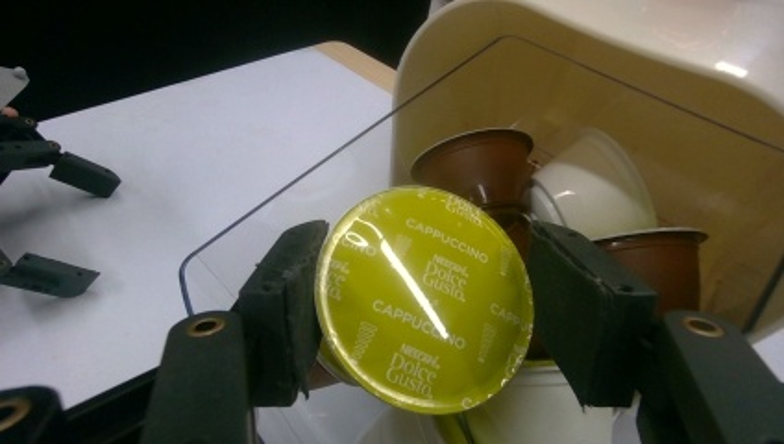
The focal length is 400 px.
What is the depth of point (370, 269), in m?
0.088
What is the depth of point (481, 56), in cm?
15.6
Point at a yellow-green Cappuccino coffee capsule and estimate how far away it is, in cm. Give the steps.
Position in the image: (426, 304)
Endpoints: (424, 187), (424, 411)
Size in the image = 411 - 187 = 224 px
Real size: about 4.9 cm
Depth = focal length * real size / size in the image = 400 * 4.9 / 224 = 8.8 cm
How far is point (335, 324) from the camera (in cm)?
8.4
